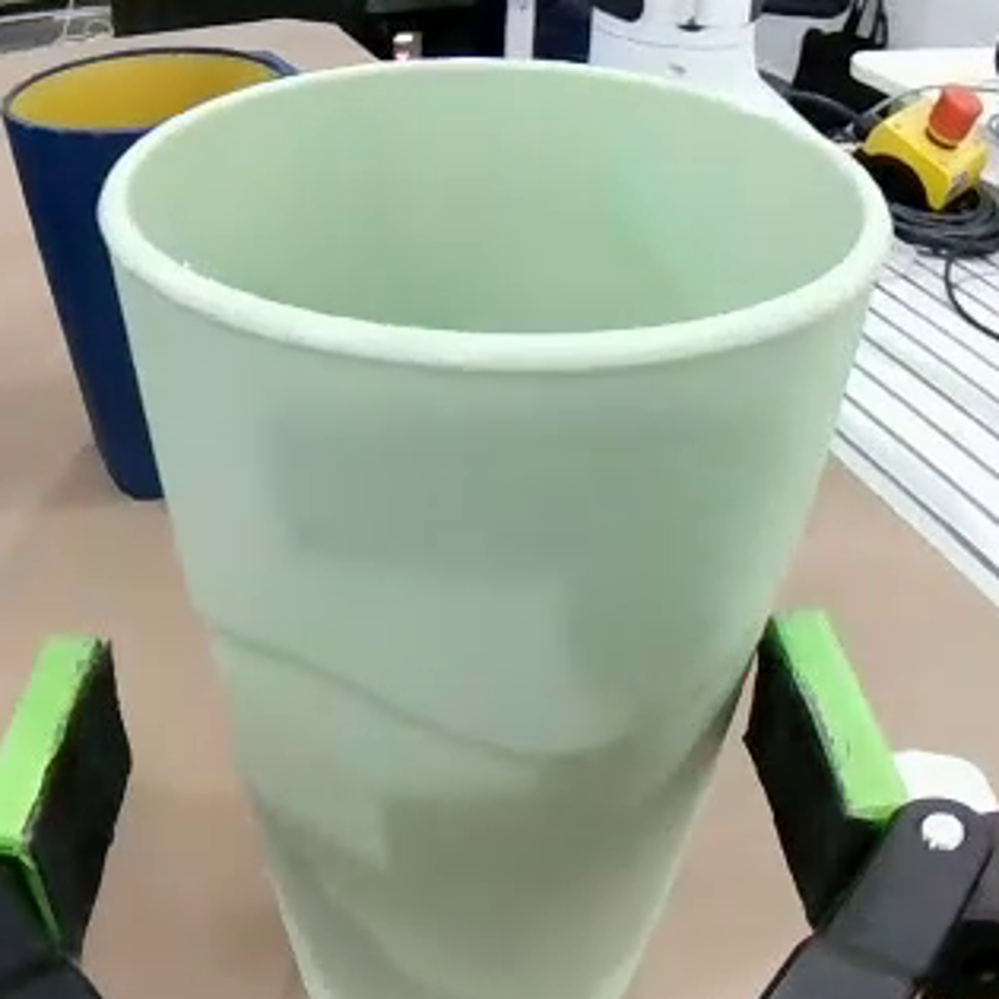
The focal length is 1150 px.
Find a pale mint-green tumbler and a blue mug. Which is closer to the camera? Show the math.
Pale mint-green tumbler: at (540, 626), depth ≈ 10.1 cm
Blue mug: at (80, 141), depth ≈ 26.6 cm
Compare the depths: 10.1 < 26.6
Answer: pale mint-green tumbler
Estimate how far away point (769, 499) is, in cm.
10.3
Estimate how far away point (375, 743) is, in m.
0.114
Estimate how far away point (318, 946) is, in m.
0.155
